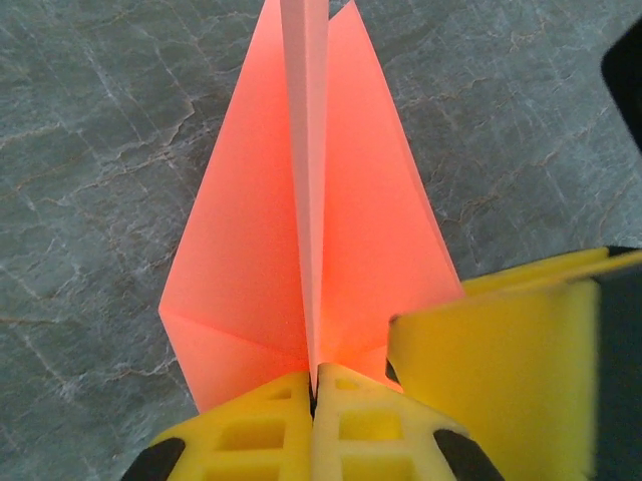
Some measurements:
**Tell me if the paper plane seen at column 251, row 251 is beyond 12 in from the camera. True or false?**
False

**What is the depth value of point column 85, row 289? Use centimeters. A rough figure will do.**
Approximately 12 cm

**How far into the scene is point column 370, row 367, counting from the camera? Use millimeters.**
Approximately 149 mm

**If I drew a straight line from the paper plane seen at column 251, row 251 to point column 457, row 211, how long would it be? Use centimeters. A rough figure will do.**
Approximately 10 cm

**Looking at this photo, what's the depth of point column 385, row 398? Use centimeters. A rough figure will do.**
Approximately 7 cm

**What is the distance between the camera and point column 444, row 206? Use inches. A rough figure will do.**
Approximately 7 in

